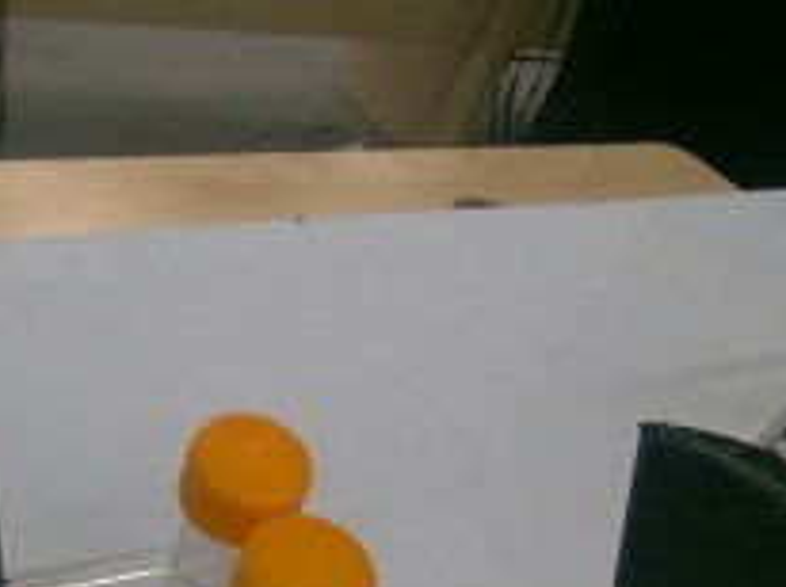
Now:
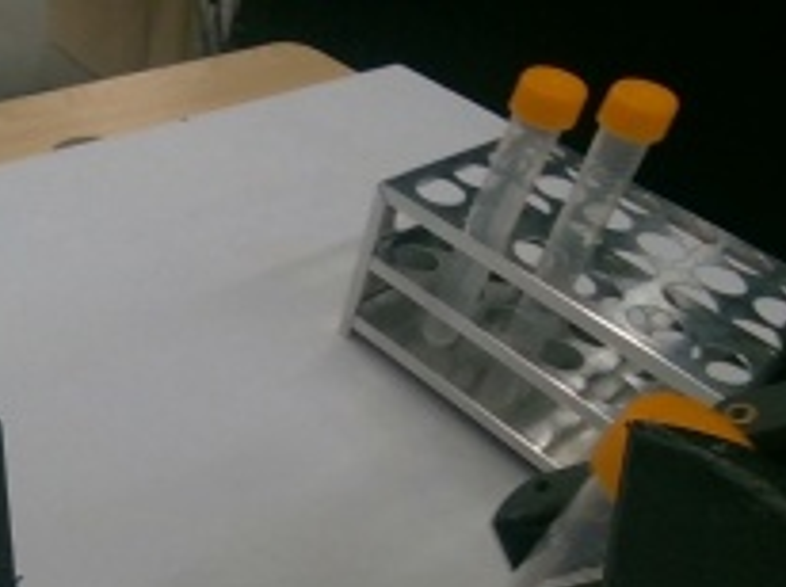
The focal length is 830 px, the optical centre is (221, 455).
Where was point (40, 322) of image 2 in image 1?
[473, 367]
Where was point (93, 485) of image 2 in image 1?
[532, 533]
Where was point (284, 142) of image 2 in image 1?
[684, 246]
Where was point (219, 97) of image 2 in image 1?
[605, 185]
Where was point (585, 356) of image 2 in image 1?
out of view
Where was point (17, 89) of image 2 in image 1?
[299, 123]
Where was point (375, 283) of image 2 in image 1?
out of view
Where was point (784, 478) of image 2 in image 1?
on the gripper
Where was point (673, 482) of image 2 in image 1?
on the gripper
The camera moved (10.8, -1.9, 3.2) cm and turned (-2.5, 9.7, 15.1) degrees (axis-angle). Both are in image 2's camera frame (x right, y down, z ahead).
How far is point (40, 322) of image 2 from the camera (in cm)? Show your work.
In image 1: (473, 367)
Lens distortion: small
Without the rotation = (473, 367) rotated by (2.5, -9.7, -15.1) degrees = (293, 291)
Disparity in x = 293 - 40 = 253 px
Pixels from centre = 293 - 221 = 72 px
Depth = (focal length · move right - pixels from centre · move ahead) / disparity = (830 · 10.8 - 72 · 3.2) / 253 = (8964 - 230.4) / 253 = 8733.6 / 253 = 34.5 cm
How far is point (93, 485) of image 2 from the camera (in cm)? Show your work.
In image 1: (532, 533)
Lens distortion: small
Without the rotation = (532, 533) rotated by (2.5, -9.7, -15.1) degrees = (385, 432)
Disparity in x = 385 - 93 = 292 px
Pixels from centre = 385 - 221 = 164 px
Depth = (focal length · move right - pixels from centre · move ahead) / disparity = (830 · 10.8 - 164 · 3.2) / 292 = (8964 - 524.8) / 292 = 8439.2 / 292 = 28.9 cm
